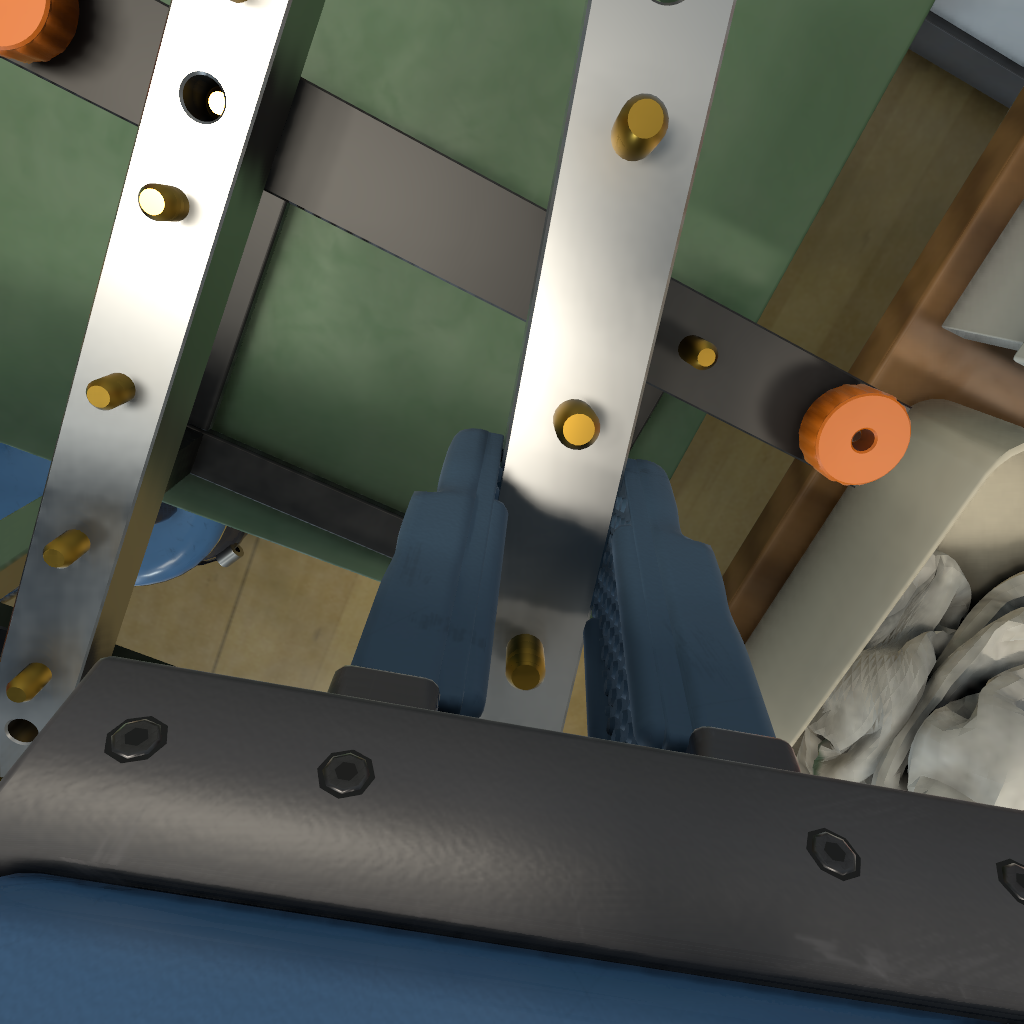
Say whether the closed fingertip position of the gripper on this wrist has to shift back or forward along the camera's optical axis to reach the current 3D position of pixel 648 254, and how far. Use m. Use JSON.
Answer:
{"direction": "back", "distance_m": 0.029}

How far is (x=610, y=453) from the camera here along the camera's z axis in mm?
135

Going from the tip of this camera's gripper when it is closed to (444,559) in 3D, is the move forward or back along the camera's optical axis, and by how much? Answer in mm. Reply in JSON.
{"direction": "back", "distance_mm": 50}

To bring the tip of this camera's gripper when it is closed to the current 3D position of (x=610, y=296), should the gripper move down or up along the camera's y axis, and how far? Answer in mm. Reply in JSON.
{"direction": "up", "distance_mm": 37}

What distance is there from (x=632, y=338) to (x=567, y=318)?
1.3 cm

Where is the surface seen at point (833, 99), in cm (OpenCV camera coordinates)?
(18.2, -23.3, 39.1)

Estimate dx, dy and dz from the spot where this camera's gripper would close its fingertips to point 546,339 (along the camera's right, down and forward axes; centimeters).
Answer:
(-0.2, -2.9, -2.4)

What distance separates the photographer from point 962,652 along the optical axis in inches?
14.41

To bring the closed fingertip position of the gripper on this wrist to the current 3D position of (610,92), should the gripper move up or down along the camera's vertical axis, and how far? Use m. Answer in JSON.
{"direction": "up", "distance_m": 0.069}

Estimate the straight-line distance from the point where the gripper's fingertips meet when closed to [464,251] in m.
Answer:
0.09

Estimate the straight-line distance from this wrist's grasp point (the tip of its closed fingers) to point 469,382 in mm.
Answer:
305

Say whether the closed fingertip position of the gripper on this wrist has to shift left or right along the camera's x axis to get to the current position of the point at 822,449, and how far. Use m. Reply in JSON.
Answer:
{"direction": "right", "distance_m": 0.083}

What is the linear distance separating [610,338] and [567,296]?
0.01 meters

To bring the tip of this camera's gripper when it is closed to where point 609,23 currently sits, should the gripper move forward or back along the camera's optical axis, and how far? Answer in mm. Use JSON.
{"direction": "back", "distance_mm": 39}

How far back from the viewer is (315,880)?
51 millimetres

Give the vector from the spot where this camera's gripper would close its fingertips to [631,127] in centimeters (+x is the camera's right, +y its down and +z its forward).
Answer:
(1.1, -5.8, -4.4)

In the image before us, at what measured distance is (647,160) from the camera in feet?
0.40

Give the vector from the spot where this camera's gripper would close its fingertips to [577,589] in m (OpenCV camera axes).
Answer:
(0.005, 0.019, -0.010)

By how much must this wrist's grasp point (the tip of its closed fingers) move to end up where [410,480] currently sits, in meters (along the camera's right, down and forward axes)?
(-0.077, -0.019, 0.316)

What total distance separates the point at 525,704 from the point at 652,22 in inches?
5.10
